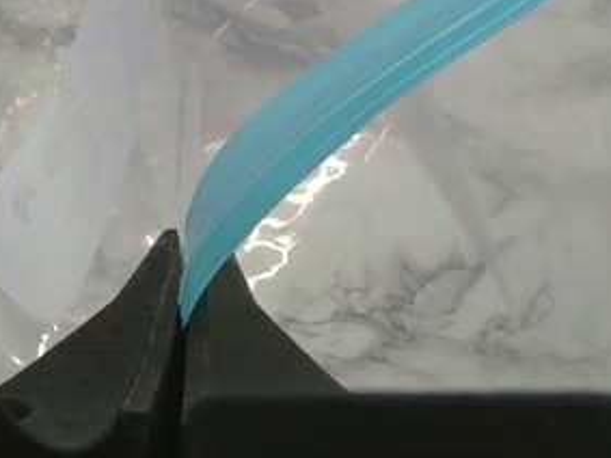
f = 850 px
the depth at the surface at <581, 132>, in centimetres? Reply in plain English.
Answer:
32.1 cm.
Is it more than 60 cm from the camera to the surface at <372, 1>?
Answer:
No
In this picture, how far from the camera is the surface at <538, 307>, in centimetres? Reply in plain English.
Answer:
Its depth is about 32.3 cm.
